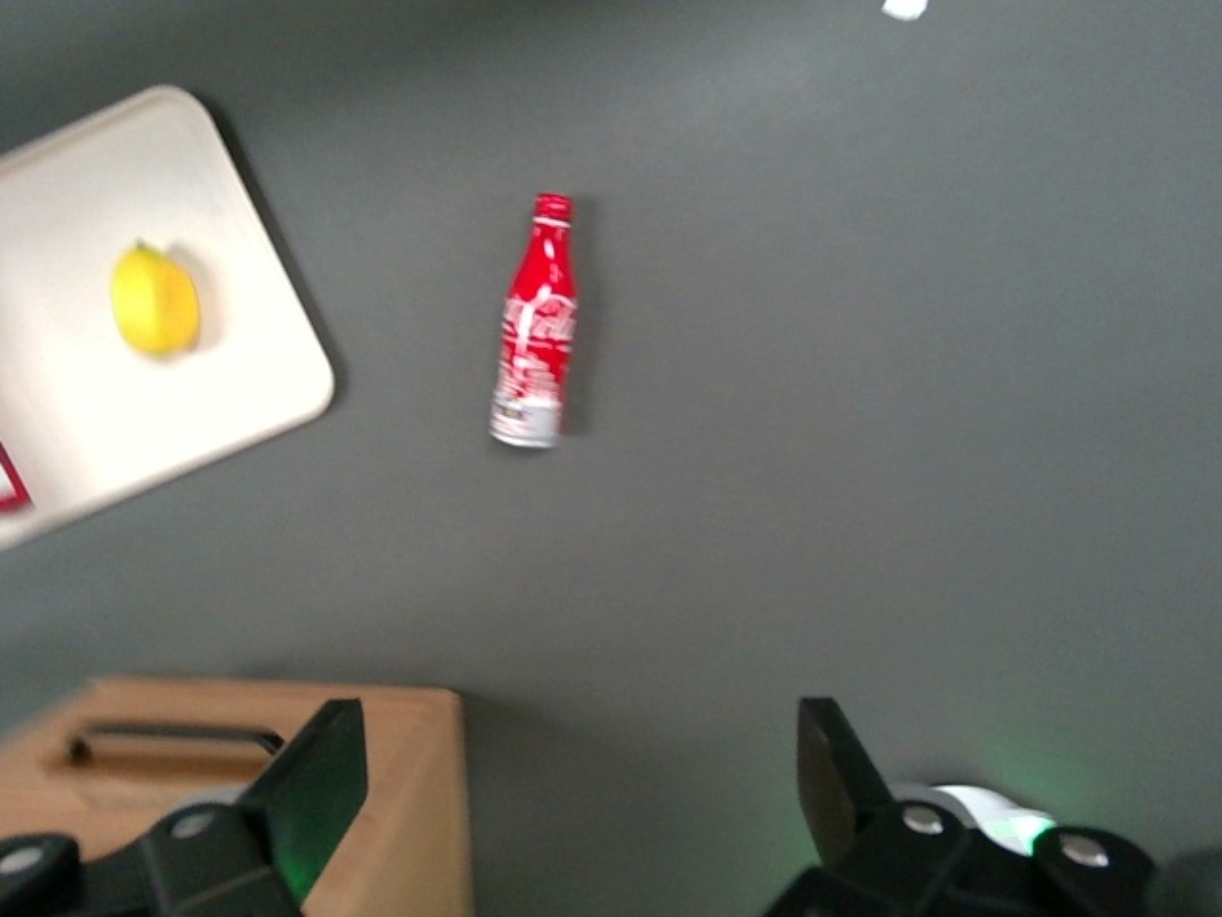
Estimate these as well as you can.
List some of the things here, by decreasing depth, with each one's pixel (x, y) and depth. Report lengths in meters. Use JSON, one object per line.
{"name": "white tray", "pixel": [88, 423], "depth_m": 0.568}
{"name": "red and white object", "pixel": [14, 495], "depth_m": 0.565}
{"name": "red coca-cola bottle", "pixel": [539, 316], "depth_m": 0.515}
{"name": "yellow lemon", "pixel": [155, 302], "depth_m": 0.513}
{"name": "wooden box", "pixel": [405, 853], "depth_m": 0.480}

